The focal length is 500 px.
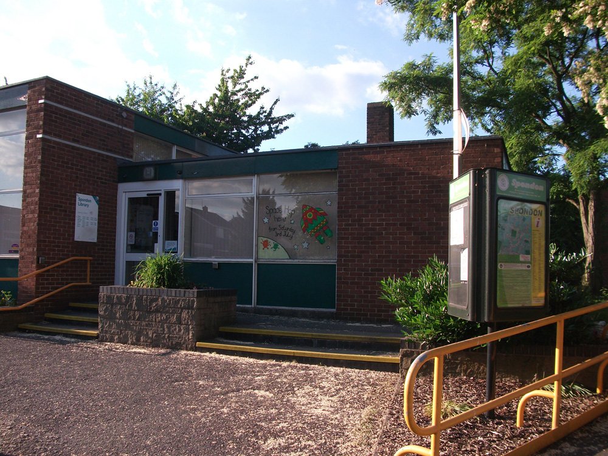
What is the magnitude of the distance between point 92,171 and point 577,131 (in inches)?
525

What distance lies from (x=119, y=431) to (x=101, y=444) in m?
0.27

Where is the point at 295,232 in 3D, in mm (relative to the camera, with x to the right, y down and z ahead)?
(-160, 89, 9711)

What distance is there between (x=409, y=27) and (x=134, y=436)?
64.2 feet

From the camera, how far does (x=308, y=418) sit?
465cm

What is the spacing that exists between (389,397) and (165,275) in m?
4.35

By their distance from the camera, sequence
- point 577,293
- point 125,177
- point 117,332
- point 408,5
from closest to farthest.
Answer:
point 577,293, point 117,332, point 125,177, point 408,5

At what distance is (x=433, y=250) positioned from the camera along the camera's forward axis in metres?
8.48

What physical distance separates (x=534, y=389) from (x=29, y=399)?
16.1 ft

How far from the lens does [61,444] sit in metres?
4.10

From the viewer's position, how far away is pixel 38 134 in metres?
10.1

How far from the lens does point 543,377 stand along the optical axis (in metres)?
5.08

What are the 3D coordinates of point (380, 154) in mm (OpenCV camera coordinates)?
(1372, -1318, 8977)

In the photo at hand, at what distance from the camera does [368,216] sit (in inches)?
353

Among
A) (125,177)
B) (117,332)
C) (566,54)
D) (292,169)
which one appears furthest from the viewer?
(566,54)

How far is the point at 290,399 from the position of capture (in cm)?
518

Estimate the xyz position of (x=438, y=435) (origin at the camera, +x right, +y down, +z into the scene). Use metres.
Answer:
(0.84, 1.31, 3.14)

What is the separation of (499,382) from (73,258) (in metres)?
8.70

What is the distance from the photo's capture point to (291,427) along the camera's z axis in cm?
442

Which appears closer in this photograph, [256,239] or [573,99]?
[256,239]

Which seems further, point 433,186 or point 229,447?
point 433,186

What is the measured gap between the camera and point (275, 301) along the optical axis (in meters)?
9.64

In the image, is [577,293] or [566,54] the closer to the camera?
[577,293]
